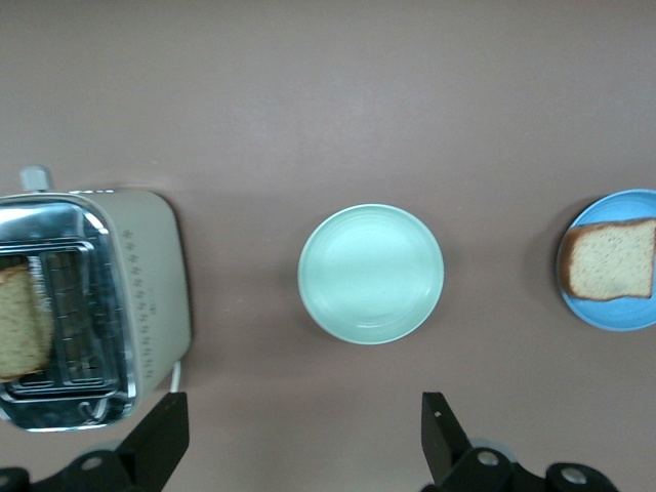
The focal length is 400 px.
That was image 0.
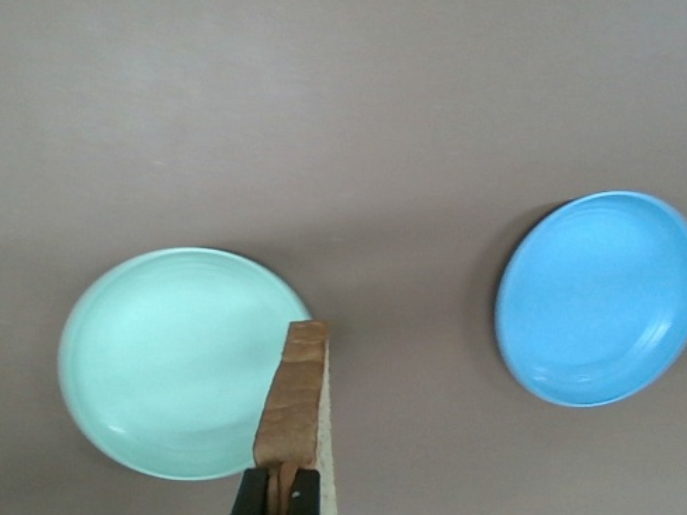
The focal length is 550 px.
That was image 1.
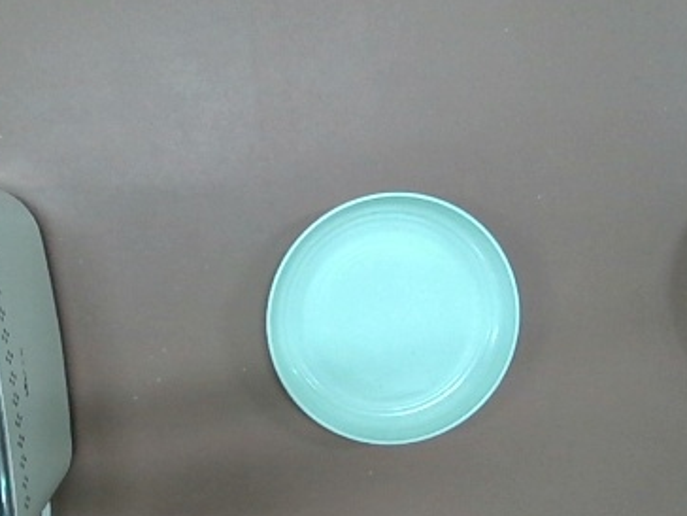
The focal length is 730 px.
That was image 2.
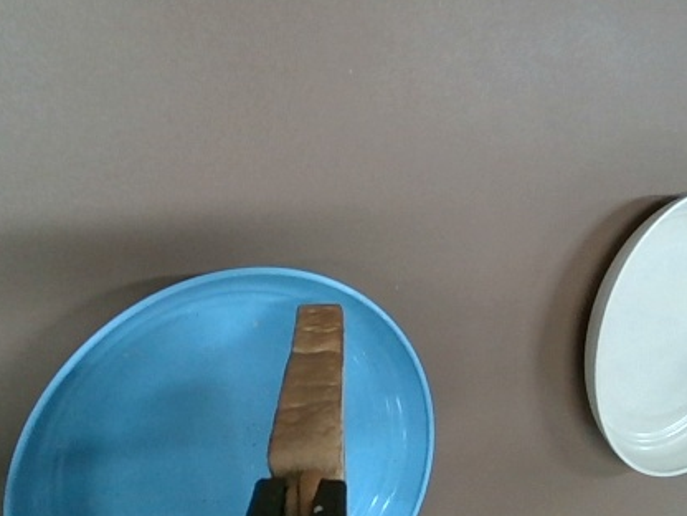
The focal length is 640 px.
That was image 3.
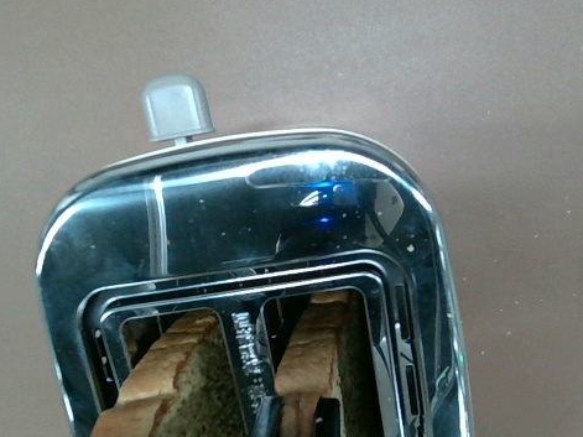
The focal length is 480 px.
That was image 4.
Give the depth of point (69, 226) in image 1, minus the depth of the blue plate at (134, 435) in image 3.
127 mm
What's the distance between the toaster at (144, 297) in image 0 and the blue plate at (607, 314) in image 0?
619 mm
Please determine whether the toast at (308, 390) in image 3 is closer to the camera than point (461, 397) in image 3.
yes
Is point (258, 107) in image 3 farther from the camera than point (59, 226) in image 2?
no
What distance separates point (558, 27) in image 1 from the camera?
463 mm
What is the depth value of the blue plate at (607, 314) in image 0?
566 mm
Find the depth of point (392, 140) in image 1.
450 mm
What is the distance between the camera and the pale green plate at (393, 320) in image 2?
596 mm
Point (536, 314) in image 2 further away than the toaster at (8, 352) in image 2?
yes
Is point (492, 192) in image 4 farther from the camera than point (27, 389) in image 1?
no
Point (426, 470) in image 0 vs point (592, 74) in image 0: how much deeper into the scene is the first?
102 mm
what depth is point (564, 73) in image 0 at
522 mm
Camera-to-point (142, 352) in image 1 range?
433 mm
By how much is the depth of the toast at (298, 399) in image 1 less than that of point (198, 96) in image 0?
351 mm
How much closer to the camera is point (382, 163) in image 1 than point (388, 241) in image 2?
138 mm
